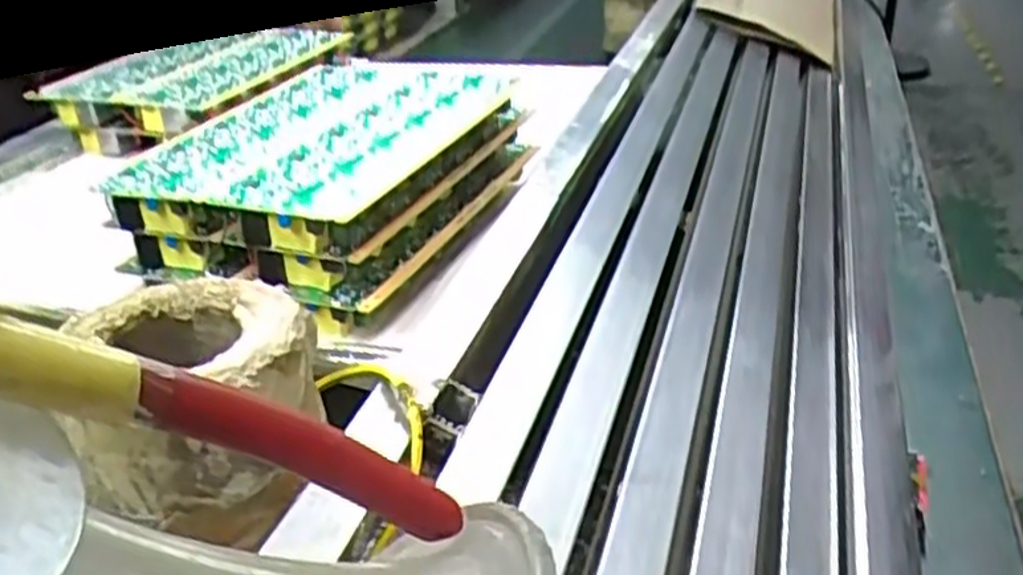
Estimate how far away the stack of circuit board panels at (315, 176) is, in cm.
55.8
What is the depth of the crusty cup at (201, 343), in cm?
36.2
